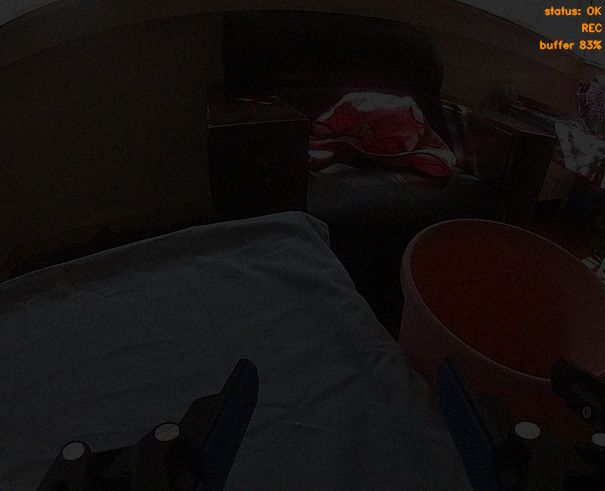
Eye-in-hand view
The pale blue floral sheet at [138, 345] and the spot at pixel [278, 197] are 441 millimetres apart.
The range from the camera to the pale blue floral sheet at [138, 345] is 256 millimetres.
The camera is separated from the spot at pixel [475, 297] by 376 millimetres.
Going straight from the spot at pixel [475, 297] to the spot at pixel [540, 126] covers 1409 millimetres.
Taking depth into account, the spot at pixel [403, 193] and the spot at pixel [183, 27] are 929 millimetres apart.
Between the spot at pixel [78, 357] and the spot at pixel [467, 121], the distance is 1053 millimetres.
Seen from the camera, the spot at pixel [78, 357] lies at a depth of 240 millimetres.
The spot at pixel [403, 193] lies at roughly 779 millimetres from the camera.
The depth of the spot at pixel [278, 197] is 653 millimetres.
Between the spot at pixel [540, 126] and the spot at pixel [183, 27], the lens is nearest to the spot at pixel [183, 27].
